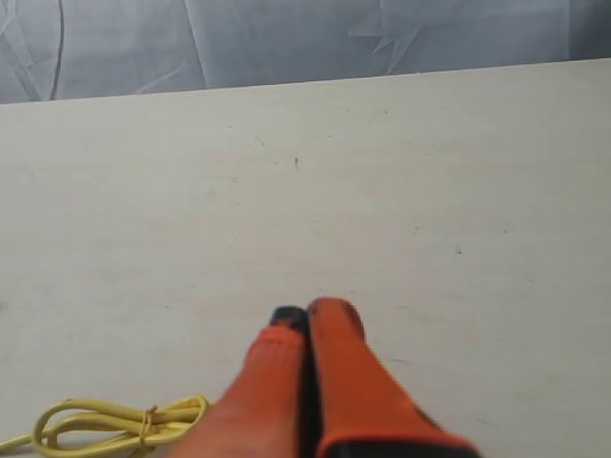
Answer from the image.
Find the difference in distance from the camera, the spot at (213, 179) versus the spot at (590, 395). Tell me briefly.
21.2 cm farther.
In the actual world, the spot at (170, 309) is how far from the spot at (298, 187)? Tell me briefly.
Straight line: 15.9 cm.
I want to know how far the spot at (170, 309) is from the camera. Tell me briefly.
Estimated at 40.0 cm.
